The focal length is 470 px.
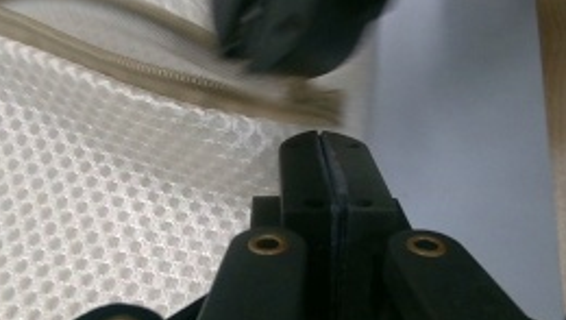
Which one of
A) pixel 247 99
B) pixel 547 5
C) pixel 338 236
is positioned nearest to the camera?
pixel 338 236

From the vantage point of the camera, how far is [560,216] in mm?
130

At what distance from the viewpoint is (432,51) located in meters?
0.14

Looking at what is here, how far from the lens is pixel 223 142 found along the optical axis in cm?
11.8

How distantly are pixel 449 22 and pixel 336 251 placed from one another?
10.5cm

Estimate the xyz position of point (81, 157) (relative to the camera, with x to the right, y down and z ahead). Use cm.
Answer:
(-4.9, 0.0, 11.6)

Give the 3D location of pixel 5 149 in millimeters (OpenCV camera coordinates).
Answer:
(-68, -3, 116)

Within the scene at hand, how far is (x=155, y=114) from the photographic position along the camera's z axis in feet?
0.40

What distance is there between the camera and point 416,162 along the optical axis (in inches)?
4.72

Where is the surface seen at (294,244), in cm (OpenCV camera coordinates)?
(0.2, 1.1, 6.2)

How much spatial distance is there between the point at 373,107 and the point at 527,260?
0.05m

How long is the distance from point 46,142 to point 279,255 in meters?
0.08

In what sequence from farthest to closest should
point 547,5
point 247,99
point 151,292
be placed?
point 547,5 → point 247,99 → point 151,292

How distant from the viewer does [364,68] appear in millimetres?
135

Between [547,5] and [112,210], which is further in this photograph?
[547,5]

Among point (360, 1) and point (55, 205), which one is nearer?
point (360, 1)

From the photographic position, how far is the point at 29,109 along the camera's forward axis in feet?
0.40

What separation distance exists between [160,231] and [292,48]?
0.05 meters

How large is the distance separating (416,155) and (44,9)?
0.11 m

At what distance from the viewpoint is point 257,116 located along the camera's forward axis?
0.395 ft

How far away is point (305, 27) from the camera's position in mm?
74

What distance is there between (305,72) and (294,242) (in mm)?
34

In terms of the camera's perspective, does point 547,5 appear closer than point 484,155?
No
